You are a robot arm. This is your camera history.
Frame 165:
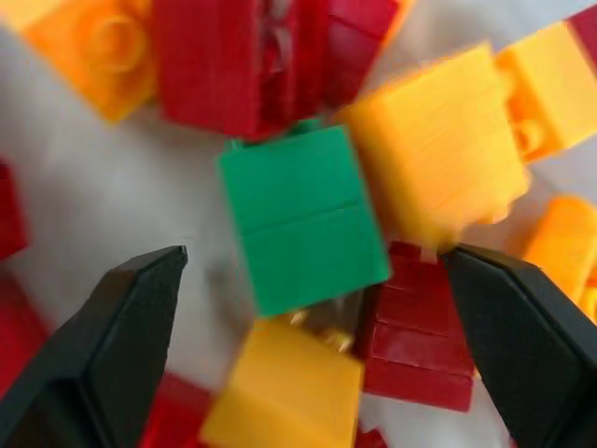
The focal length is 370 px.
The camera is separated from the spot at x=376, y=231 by 9.0 cm.
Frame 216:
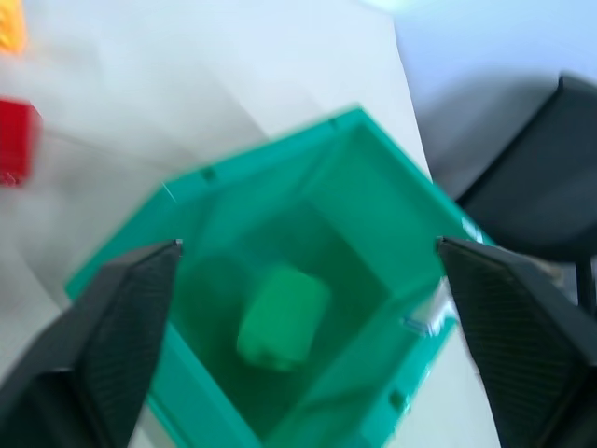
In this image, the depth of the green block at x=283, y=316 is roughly 21.0 cm.
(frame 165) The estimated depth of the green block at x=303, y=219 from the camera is 9.1 cm.
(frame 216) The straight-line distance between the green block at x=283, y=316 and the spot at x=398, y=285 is 11.9 cm.
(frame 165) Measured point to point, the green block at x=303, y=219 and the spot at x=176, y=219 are 4.3 cm apart.
